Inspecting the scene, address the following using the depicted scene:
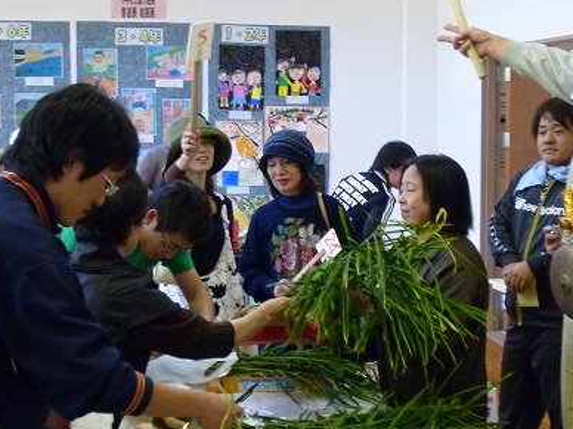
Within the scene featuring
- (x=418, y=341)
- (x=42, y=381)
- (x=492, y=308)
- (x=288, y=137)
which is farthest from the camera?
(x=492, y=308)

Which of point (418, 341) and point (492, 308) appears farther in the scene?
point (492, 308)

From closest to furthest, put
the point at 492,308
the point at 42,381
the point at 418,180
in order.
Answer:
the point at 42,381, the point at 418,180, the point at 492,308

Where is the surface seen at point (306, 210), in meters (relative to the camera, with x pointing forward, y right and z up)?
(4.16, 0.08, 0.02)

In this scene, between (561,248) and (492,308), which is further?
(492,308)

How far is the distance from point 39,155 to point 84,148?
0.08 metres

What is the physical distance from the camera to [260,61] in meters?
7.85

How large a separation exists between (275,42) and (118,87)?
1.16 meters

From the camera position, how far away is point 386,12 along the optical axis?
313 inches

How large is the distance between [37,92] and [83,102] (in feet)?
20.0

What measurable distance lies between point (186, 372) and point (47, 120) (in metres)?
0.99

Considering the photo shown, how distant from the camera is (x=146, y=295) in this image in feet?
7.86

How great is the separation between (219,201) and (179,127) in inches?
26.4

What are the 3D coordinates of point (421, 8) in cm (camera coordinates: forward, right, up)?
(793, 98, 150)

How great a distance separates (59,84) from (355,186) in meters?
3.62

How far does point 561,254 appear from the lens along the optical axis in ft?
9.08

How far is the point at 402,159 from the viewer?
547 centimetres

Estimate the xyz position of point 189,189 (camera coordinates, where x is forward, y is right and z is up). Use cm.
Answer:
(293, -26, 7)

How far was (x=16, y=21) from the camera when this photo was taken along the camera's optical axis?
7.66m

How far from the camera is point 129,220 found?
2.47m

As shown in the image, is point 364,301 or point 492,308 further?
point 492,308

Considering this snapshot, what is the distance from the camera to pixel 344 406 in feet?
8.43

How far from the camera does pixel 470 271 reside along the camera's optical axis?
2848 mm
